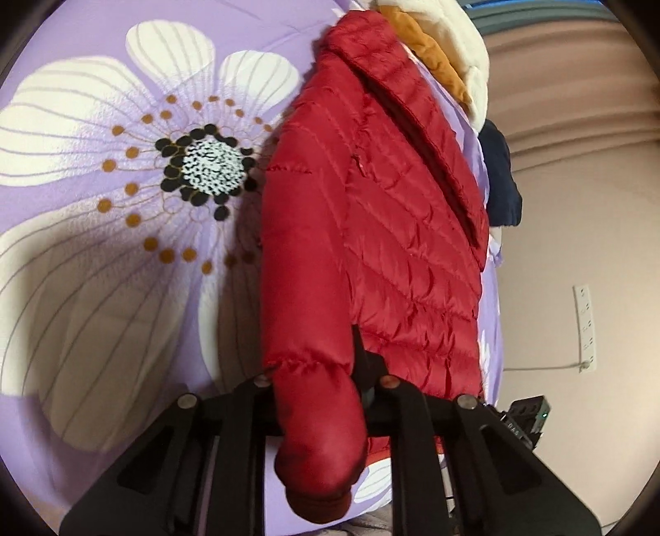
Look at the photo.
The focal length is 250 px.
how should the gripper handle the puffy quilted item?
Pinch a good fold of the fabric and lift slowly so it doesn't slip or snag.
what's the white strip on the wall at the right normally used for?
plugging in electrical devices
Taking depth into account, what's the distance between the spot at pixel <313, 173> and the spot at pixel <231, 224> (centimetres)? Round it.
4 cm
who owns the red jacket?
Can't tell who owns it from the photo.
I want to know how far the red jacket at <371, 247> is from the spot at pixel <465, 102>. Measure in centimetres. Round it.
57 cm
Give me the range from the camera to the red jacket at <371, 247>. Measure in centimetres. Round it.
15 cm
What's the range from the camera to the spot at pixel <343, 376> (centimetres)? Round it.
7 cm
